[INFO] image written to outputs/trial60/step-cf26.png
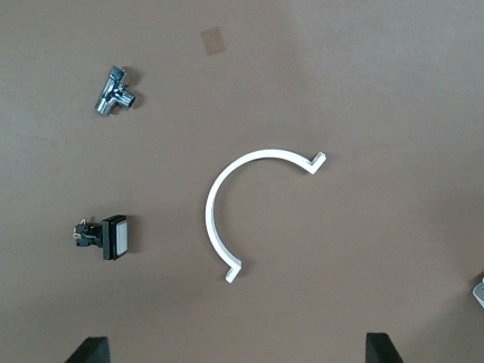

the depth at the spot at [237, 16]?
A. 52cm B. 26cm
A.
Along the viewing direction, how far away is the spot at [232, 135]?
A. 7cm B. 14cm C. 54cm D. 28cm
C.
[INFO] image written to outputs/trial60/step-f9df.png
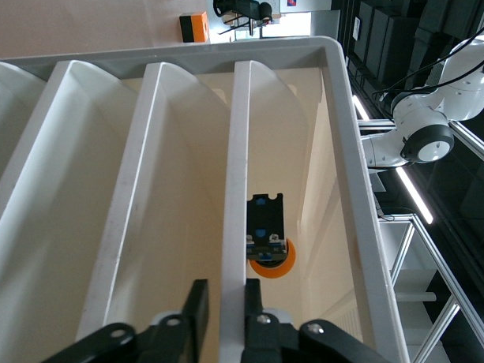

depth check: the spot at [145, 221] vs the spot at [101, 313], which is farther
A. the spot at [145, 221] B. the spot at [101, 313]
A.
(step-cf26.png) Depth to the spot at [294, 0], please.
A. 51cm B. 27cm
A.
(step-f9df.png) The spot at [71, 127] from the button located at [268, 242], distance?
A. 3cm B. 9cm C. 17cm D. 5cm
C.
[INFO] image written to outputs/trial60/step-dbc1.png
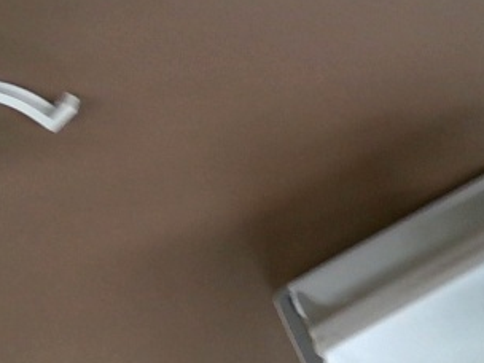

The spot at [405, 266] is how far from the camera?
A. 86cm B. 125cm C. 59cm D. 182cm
C.
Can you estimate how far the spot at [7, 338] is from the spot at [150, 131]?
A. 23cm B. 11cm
A.
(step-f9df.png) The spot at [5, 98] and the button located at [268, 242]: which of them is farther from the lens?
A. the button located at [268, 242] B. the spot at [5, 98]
B.
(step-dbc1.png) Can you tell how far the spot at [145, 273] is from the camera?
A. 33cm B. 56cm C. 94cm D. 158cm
B.
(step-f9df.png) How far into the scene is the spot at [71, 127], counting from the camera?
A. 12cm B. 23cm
B.
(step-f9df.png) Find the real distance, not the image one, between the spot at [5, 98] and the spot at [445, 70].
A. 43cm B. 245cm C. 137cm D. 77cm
D.
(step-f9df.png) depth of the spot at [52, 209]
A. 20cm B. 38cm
A.
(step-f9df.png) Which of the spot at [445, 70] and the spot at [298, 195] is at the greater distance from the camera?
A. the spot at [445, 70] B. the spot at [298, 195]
A.
